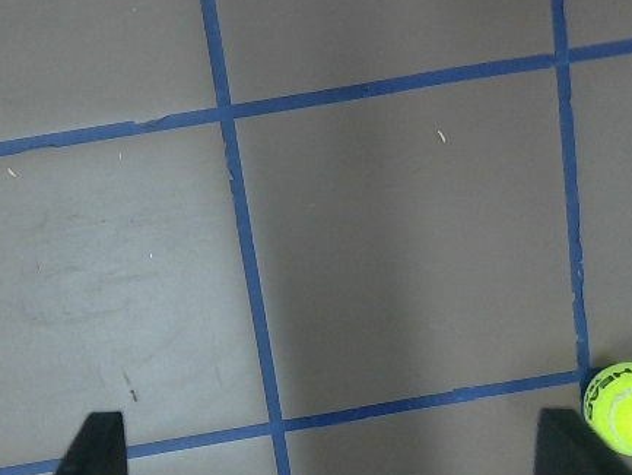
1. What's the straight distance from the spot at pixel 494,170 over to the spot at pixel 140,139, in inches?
Around 10.1 in, point to point.
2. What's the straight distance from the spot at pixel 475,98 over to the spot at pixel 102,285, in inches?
Around 11.9 in, point to point.
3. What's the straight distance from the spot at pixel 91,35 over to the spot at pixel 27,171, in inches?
Around 4.2 in, point to point.
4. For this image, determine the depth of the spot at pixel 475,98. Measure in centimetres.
Its depth is about 49.9 cm.
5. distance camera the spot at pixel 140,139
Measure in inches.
It's about 18.9 in away.
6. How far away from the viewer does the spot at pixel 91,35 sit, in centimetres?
46.8 cm or so.
